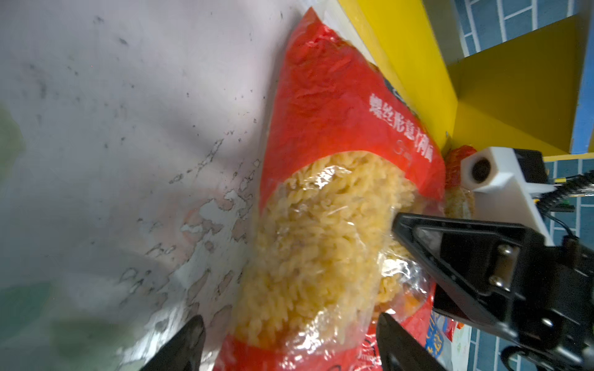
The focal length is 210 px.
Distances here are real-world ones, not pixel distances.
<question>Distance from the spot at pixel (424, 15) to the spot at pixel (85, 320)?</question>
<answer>40.3 centimetres</answer>
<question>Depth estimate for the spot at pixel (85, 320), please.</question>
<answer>8.6 centimetres</answer>
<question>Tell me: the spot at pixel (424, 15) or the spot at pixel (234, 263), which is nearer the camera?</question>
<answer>the spot at pixel (234, 263)</answer>
